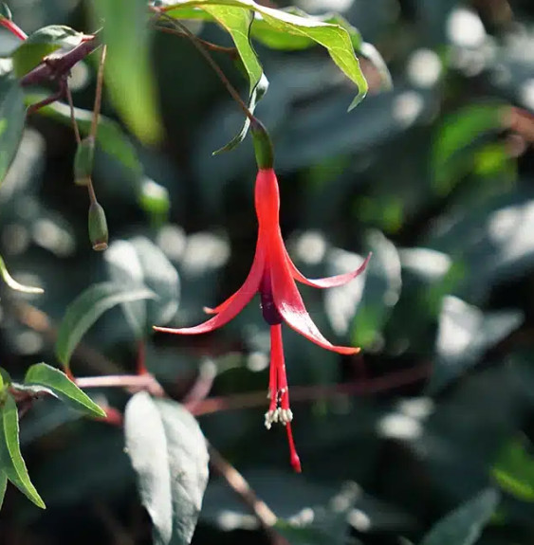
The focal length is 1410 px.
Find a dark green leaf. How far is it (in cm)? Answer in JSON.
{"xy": [91, 313], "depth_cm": 29.0}
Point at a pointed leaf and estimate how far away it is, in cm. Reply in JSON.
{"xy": [247, 55], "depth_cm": 23.3}
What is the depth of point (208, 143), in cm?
41.6
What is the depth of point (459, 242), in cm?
36.2
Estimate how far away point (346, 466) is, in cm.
36.1
